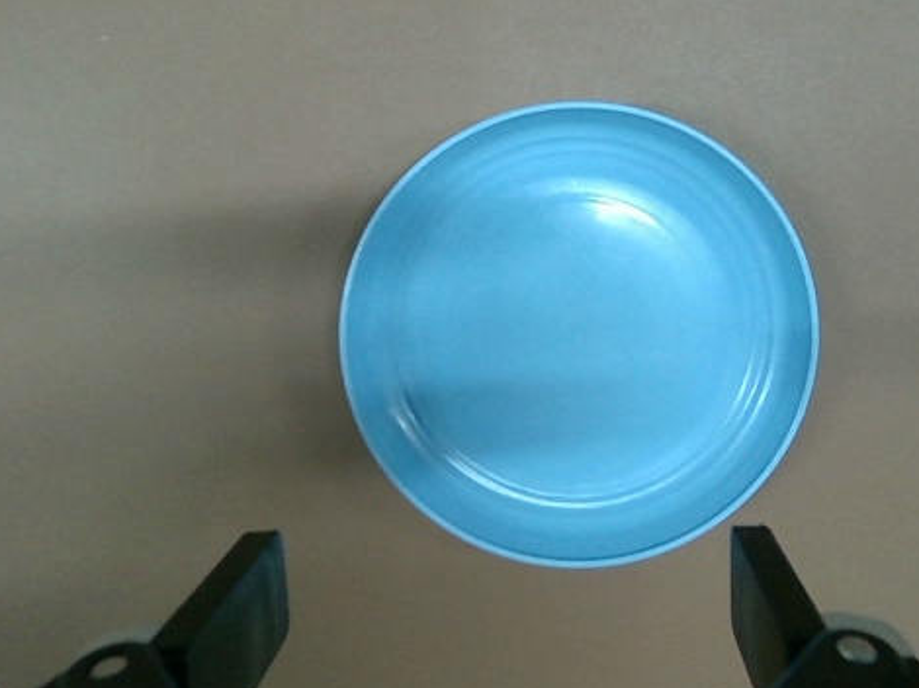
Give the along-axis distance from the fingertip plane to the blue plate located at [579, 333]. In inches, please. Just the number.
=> 6.7
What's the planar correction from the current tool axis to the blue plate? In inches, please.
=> right: 0.8, up: 0.4
